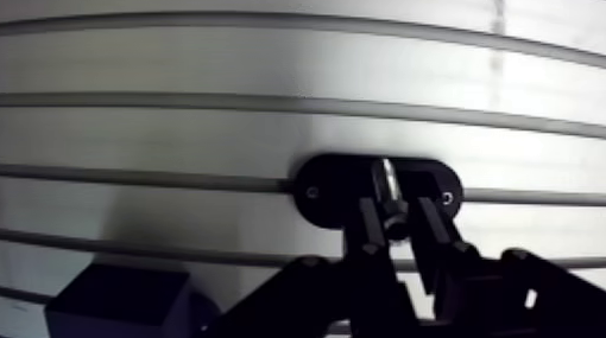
Given the dark block @ (117,318) and the flat black oval holder @ (319,193), return the one closer to the camera. The nearer one is the dark block.
How far off is the dark block @ (117,318) from the slotted table @ (170,64) in centimetres? It's about 15.1 centimeters.
For this image, determine the depth of the point at (461,134). Answer in centimetres. I'd say 27.2 centimeters.
Where along the depth axis is the point at (593,20), counting from the camera in centimetres? Depth: 25.5 centimeters.
What's the distance to the point at (220,184) from the camera position in centimetres? The point at (220,184) sits about 28.6 centimeters away.
